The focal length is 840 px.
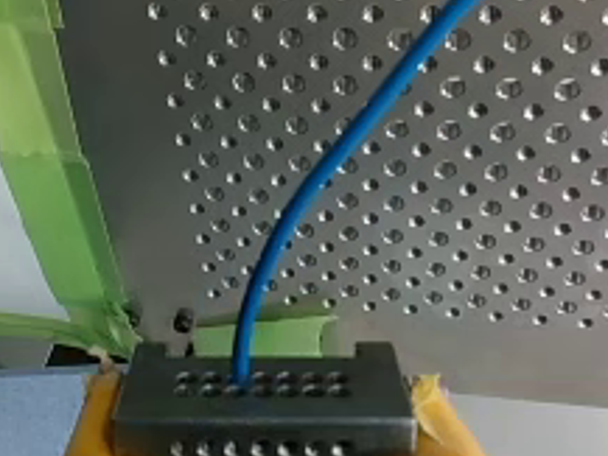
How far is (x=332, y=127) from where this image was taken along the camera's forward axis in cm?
34.6

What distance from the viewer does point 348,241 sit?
0.39 meters

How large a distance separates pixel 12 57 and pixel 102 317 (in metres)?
0.17

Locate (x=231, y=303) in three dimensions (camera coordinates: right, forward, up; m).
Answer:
(-0.038, 0.436, -0.039)

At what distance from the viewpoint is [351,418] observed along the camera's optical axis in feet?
0.37

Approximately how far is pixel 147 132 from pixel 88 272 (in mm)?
108

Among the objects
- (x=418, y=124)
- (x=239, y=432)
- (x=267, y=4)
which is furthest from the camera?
(x=418, y=124)

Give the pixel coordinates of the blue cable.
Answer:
(323, 180)

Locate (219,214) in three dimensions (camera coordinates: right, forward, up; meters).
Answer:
(-0.039, 0.390, 0.007)

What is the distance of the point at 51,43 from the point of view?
337mm

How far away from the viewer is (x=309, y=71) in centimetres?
32.9

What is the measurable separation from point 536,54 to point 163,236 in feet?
0.62

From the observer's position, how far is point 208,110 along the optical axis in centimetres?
34.9

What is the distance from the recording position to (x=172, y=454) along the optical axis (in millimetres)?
114

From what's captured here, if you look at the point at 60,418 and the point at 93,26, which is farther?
the point at 60,418

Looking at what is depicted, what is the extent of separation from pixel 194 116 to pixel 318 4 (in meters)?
0.07

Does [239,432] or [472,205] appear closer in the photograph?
[239,432]

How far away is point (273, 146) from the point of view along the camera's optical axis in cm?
36.0
